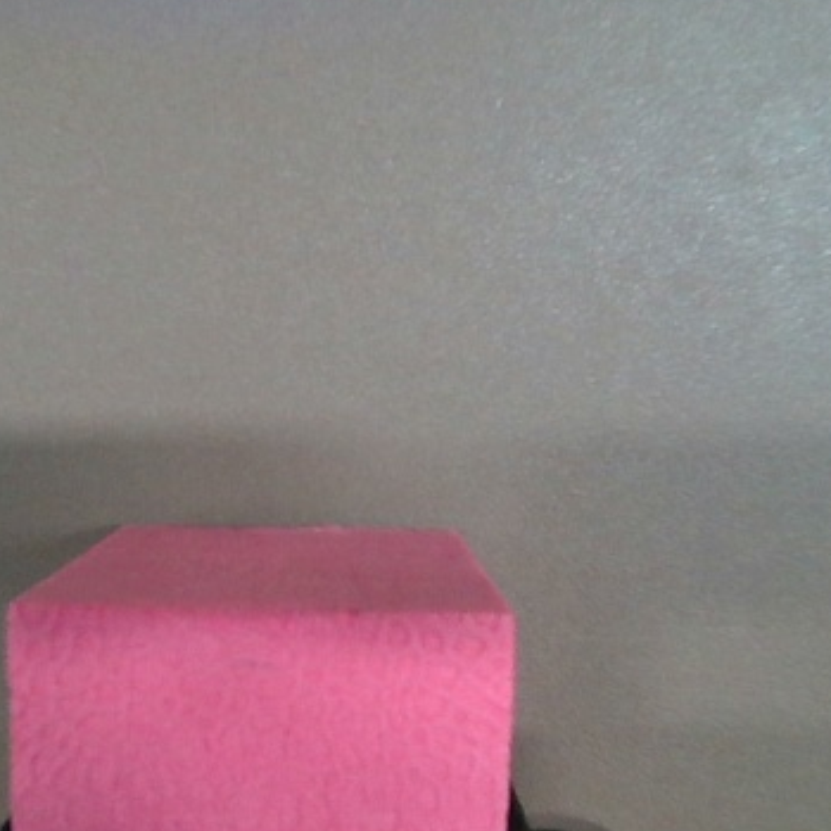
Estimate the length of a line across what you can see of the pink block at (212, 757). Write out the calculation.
Real size ≈ 5.8 cm
Edges: (13, 757), (506, 757)
Size in pixels = 506 − 13 = 493 px
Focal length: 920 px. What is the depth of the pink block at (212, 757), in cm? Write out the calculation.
Distance = focal length × real size / size in pixels = 920 × 5.8 / 493 = 10.8 cm
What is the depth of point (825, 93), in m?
0.159
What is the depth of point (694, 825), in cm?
17.2
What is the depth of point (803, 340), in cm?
16.3
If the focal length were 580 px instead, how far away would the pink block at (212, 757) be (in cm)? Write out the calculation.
Distance = focal length × real size / size in pixels = 580 × 5.8 / 493 = 6.8 cm
